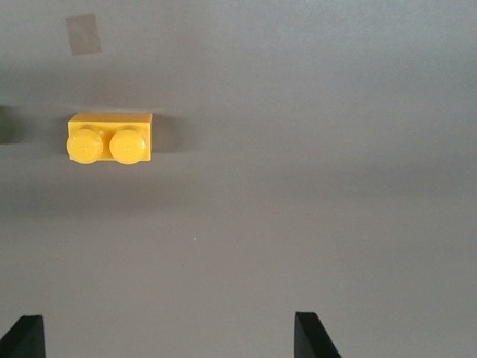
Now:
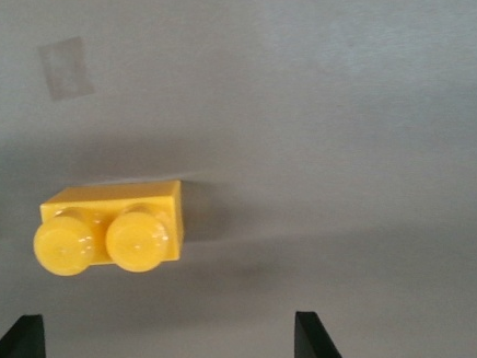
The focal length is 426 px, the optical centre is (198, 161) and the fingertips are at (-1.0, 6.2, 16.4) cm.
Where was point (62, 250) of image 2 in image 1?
[84, 148]
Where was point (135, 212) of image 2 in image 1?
[127, 130]
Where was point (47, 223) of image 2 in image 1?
[73, 133]
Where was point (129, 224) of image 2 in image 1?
[124, 136]
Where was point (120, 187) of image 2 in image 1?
[115, 115]
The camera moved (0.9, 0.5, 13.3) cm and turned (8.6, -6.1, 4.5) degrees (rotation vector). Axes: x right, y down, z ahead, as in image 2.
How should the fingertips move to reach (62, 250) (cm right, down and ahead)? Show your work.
Same point in image 1: (84, 148)
Lens distortion: small
Corrected for the turn = (84, 148) rotated by (-8.6, 6.1, -4.5) degrees = (133, 219)
Parallax in x = 133 − 62 = 71 px
Pixels from centre = 133 − 198 = -65 px
Depth = (focal length × move right − pixels from centre × move ahead) / parallax = (426 × 0.9 − (-65) × 13.3) / 71 = (383.4 − (-864.5)) / 71 = 1247.9 / 71 = 17.6 cm
Right of the camera = (x − centre x) × depth / focal length = (62 − 198) × 17.6 / 426 = -5.6 cm
Down from the camera = (y − centre y) × depth / focal length = (250 − 161) × 17.6 / 426 = 3.7 cm
Offset = (right, down, depth) − fingertips = (-5.6, 3.7, 17.6) − (-1.0, 6.2, 16.4) = (-4.6, -2.5, 1.2) cm
Between the fingers? no
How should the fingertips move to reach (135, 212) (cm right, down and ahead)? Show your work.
Same point in image 1: (127, 130)
Lens distortion: small
Corrected for the turn = (127, 130) rotated by (-8.6, 6.1, -4.5) degrees = (173, 198)
Parallax in x = 173 − 135 = 38 px
Pixels from centre = 173 − 198 = -25 px
Depth = (focal length × move right − pixels from centre × move ahead) / parallax = (426 × 0.9 − (-25) × 13.3) / 38 = (383.4 − (-332.5)) / 38 = 715.9 / 38 = 18.8 cm
Right of the camera = (x − centre x) × depth / focal length = (135 − 198) × 18.8 / 426 = -2.8 cm
Down from the camera = (y − centre y) × depth / focal length = (212 − 161) × 18.8 / 426 = 2.3 cm
Offset = (right, down, depth) − fingertips = (-2.8, 2.3, 18.8) − (-1.0, 6.2, 16.4) = (-1.8, -3.9, 2.4) cm
Between the fingers? no
